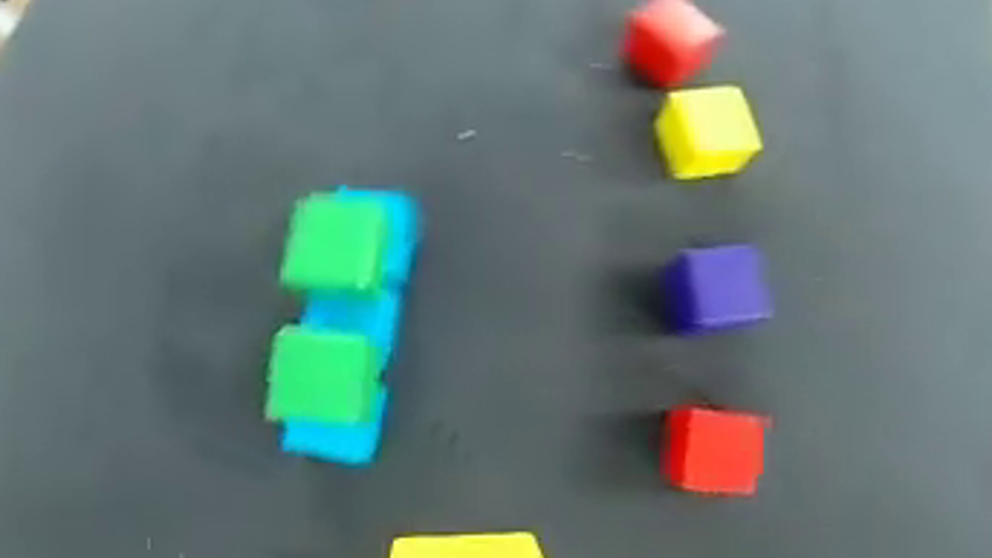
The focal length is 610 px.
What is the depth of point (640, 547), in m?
0.238
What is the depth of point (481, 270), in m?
0.255
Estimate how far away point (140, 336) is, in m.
0.260
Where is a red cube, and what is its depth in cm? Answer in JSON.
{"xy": [712, 449], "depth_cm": 21.2}
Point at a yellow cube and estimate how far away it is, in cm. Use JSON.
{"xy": [707, 131], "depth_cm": 22.7}
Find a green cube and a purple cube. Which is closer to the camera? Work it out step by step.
Green cube: pixel (319, 371), depth ~ 19.4 cm
Purple cube: pixel (712, 284), depth ~ 22.0 cm
Comparison: 19.4 < 22.0
Answer: green cube
